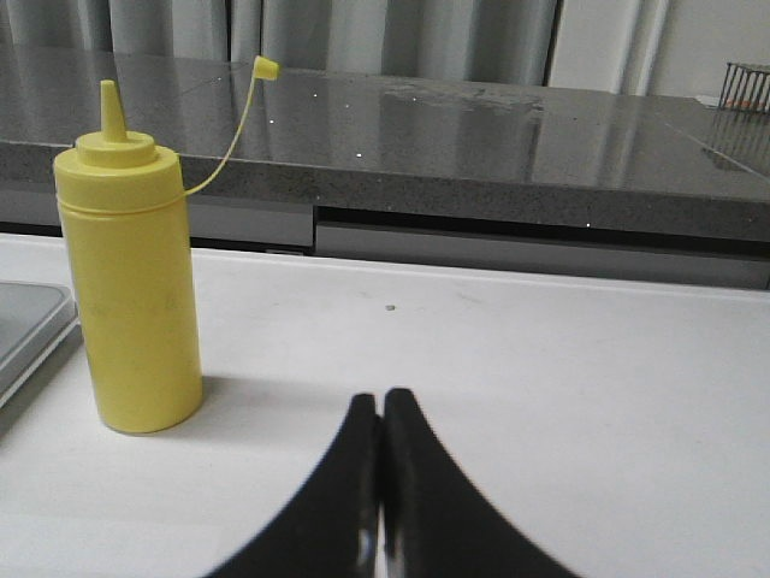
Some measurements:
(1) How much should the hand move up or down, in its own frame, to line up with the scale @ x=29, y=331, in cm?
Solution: The gripper's vertical error to the scale @ x=29, y=331, expressed in its own frame, is 9.9 cm down.
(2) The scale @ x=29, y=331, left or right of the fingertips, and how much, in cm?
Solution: 23.2 cm to the left.
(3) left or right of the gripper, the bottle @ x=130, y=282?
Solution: Easy: left.
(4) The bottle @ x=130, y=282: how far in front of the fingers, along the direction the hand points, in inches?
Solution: Around 7.5 in forward.
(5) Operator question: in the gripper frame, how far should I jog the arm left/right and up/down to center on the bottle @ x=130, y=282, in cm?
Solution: The gripper should go 13.5 cm to the left and 4.2 cm down.
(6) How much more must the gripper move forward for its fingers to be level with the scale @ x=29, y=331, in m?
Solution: 0.249 m more.
